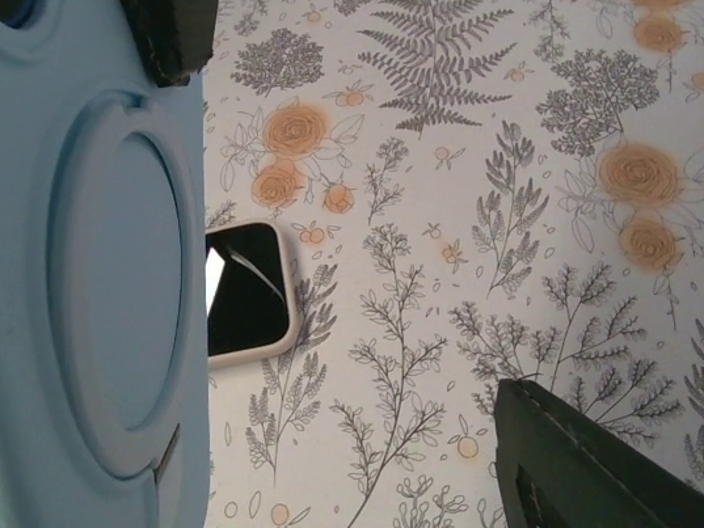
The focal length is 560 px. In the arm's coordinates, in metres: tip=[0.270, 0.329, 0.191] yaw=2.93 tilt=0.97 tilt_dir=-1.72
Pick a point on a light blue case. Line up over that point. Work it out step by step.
Light blue case: pixel (0, 153)
Going straight down, the gripper lands at: (368, 494)
Error right in the image ≈ -0.022 m
Error up in the image ≈ 0.013 m
Image right, in the arm's axes = (cos(yaw), sin(yaw)) = (cos(2.93), sin(2.93)) = (-0.978, 0.210)
Image up, in the arm's axes = (-sin(yaw), cos(yaw)) = (-0.210, -0.978)
Move = error right × image right + error up × image up = -0.022 × (-0.978, 0.210) + 0.013 × (-0.210, -0.978) = (0.019, -0.017) m
New position = tip + move = (0.270, 0.329) + (0.019, -0.017) = (0.289, 0.312) m
Distance to move = √(0.019² + (-0.017)²) = 0.025 m
Already lined up (within 0.02 m)? 0.025 ≥ 0.02, so no
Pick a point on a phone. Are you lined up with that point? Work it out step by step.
Phone: pixel (248, 284)
Going straight down, the gripper lands at: (368, 494)
Error right in the image ≈ -0.057 m
Error up in the image ≈ 0.099 m
Image right, in the arm's axes = (cos(yaw), sin(yaw)) = (cos(2.93), sin(2.93)) = (-0.978, 0.210)
Image up, in the arm's axes = (-sin(yaw), cos(yaw)) = (-0.210, -0.978)
Move = error right × image right + error up × image up = -0.057 × (-0.978, 0.210) + 0.099 × (-0.210, -0.978) = (0.035, -0.109) m
New position = tip + move = (0.270, 0.329) + (0.035, -0.109) = (0.305, 0.220) m
Distance to move = √(0.035² + (-0.109)²) = 0.114 m
Lined up (within 0.02 m)? 0.114 ≥ 0.02, so no
